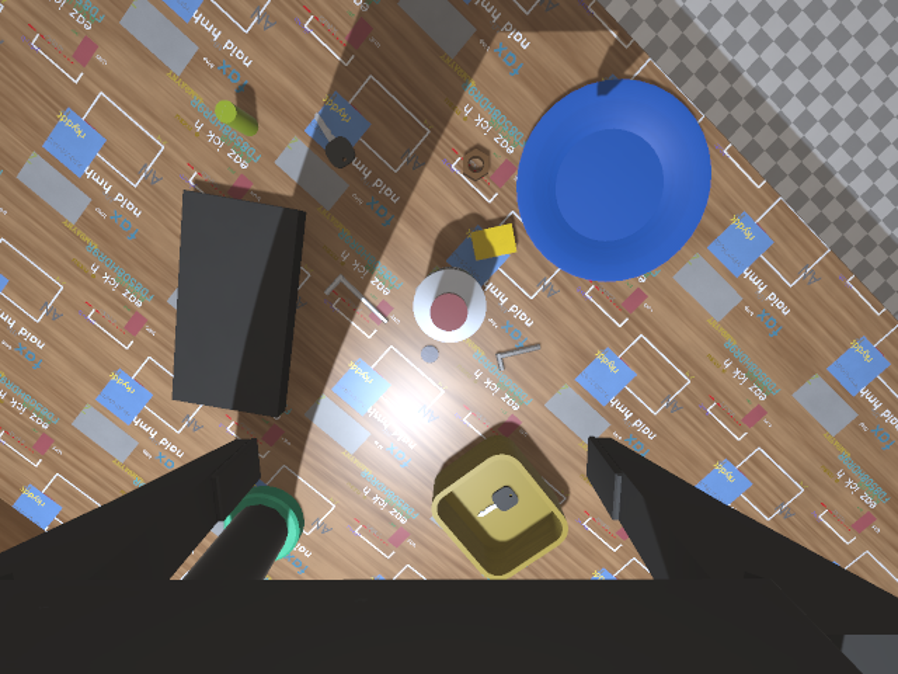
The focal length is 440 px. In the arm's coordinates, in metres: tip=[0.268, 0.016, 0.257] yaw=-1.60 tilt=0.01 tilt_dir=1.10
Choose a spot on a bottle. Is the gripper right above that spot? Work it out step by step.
Bottle: at (449, 305)
Going straight down, the gripper lands at: (444, 329)
Offset right in the image ≈ 0.004 m
Offset up in the image ≈ 0.022 m
Image right, in the arm's axes = (cos(yaw), sin(yaw)) = (cos(-1.60), sin(-1.60)) = (-0.029, -1.000)
Image up, in the arm's axes = (-sin(yaw), cos(yaw)) = (1.000, -0.029)
Move = offset right × image right + offset up × image up = 0.004 × (-0.029, -1.000) + 0.022 × (1.000, -0.029) = (0.022, -0.005) m
Target = tip + move = (0.268, 0.016) + (0.022, -0.005) = (0.290, 0.011) m
Distance to move = √(0.022² + (-0.005)²) = 0.023 m
Lined up (within 0.02 m)? 0.023 ≥ 0.02, so no
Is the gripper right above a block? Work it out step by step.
Block: at (493, 242)
Going straight down, the gripper lands at: (444, 329)
Offset right in the image ≈ 0.048 m
Offset up in the image ≈ 0.073 m
Image right, in the arm's axes = (cos(yaw), sin(yaw)) = (cos(-1.60), sin(-1.60)) = (-0.029, -1.000)
Image up, in the arm's axes = (-sin(yaw), cos(yaw)) = (1.000, -0.029)
Move = offset right × image right + offset up × image up = 0.048 × (-0.029, -1.000) + 0.073 × (1.000, -0.029) = (0.072, -0.050) m
Target = tip + move = (0.268, 0.016) + (0.072, -0.050) = (0.340, -0.034) m
Distance to move = √(0.072² + (-0.050)²) = 0.088 m
Lined up (within 0.02 m)? 0.088 ≥ 0.02, so no
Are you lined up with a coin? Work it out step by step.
Coin: at (430, 354)
Going straight down, the gripper lands at: (444, 329)
Offset right in the image ≈ -0.021 m
Offset up in the image ≈ -0.048 m
Image right, in the arm's axes = (cos(yaw), sin(yaw)) = (cos(-1.60), sin(-1.60)) = (-0.029, -1.000)
Image up, in the arm's axes = (-sin(yaw), cos(yaw)) = (1.000, -0.029)
Move = offset right × image right + offset up × image up = -0.021 × (-0.029, -1.000) + (-0.048) × (1.000, -0.029) = (-0.047, 0.022) m
Target = tip + move = (0.268, 0.016) + (-0.047, 0.022) = (0.221, 0.038) m
Distance to move = √((-0.047)² + 0.022²) = 0.052 m
Lined up (within 0.02 m)? 0.052 ≥ 0.02, so no
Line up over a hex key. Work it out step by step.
Hex key: at (514, 353)
Going straight down, the gripper lands at: (444, 329)
Offset right in the image ≈ 0.072 m
Offset up in the image ≈ -0.046 m
Image right, in the arm's axes = (cos(yaw), sin(yaw)) = (cos(-1.60), sin(-1.60)) = (-0.029, -1.000)
Image up, in the arm's axes = (-sin(yaw), cos(yaw)) = (1.000, -0.029)
Move = offset right × image right + offset up × image up = 0.072 × (-0.029, -1.000) + (-0.046) × (1.000, -0.029) = (-0.048, -0.071) m
Target = tip + move = (0.268, 0.016) + (-0.048, -0.071) = (0.220, -0.055) m
Distance to move = √((-0.048)² + (-0.071)²) = 0.086 m
Lined up already (within 0.02 m)? 0.086 ≥ 0.02, so no
